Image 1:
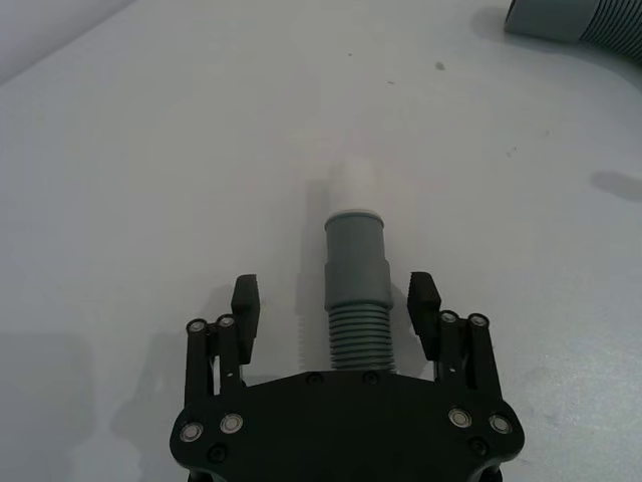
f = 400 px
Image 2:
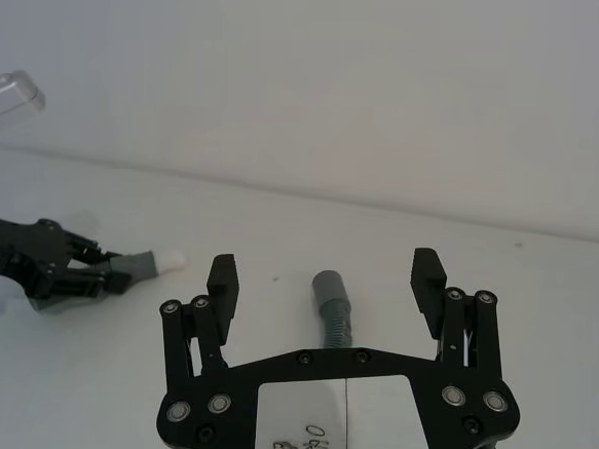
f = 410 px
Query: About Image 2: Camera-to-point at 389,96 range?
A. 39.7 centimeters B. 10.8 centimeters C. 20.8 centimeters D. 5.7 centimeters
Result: A.
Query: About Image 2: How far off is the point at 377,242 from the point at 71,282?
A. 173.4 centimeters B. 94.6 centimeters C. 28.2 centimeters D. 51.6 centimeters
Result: C.
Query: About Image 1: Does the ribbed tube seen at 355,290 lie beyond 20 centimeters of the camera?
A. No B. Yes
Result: A.
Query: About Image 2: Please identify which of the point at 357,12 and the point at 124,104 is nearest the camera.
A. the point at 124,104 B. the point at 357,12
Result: B.
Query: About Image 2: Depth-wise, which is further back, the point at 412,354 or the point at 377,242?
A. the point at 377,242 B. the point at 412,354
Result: A.
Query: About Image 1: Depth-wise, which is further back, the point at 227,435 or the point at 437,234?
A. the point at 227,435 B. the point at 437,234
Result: B.
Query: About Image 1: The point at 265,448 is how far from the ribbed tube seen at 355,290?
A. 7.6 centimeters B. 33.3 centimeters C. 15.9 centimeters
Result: A.
